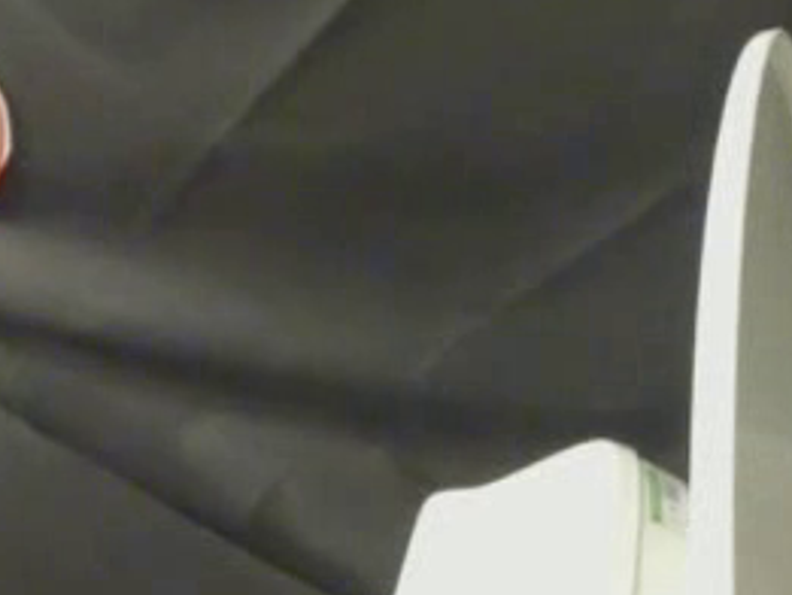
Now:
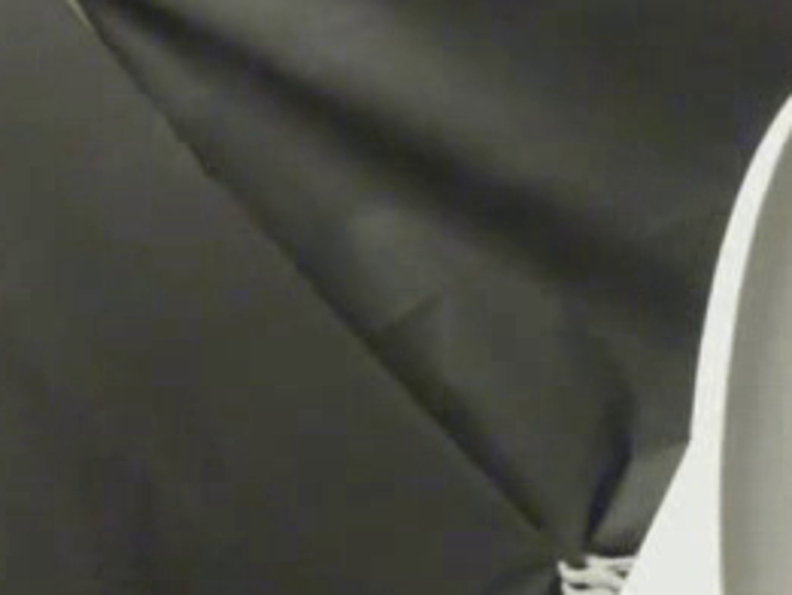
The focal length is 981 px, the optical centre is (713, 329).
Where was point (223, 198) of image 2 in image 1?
[68, 448]
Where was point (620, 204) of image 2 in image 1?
[386, 359]
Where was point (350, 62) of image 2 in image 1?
[116, 304]
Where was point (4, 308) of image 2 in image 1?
out of view
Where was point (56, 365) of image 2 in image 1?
out of view
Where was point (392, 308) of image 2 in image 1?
[246, 499]
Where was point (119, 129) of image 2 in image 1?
out of view
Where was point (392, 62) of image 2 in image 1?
[149, 294]
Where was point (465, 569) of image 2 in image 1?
out of view
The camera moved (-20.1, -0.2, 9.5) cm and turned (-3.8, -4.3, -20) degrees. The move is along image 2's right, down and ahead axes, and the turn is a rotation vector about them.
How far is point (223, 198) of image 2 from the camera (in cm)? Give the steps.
In image 1: (68, 448)
Lens distortion: too large to triangulate
Depth by eye ≈ 115.5 cm
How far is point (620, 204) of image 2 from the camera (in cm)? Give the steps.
In image 1: (386, 359)
Lens distortion: too large to triangulate
Depth by eye ≈ 113.6 cm
